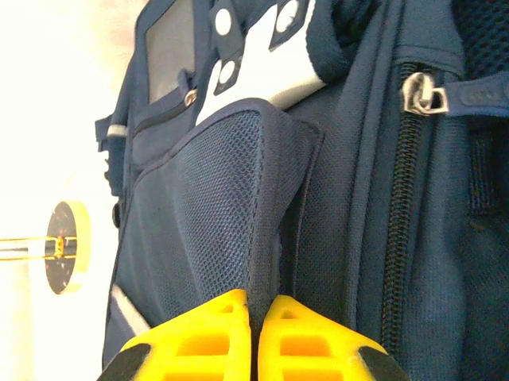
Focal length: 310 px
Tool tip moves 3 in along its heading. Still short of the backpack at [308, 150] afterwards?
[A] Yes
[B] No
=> B
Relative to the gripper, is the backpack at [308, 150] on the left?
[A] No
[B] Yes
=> A
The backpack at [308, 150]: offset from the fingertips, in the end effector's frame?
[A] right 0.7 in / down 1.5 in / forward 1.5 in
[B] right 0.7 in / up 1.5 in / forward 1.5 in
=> B
